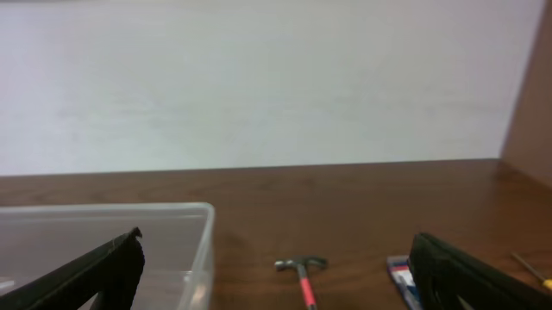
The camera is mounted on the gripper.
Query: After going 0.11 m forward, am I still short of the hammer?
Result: yes
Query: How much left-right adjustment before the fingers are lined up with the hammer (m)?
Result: right by 0.03 m
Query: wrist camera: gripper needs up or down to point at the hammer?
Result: down
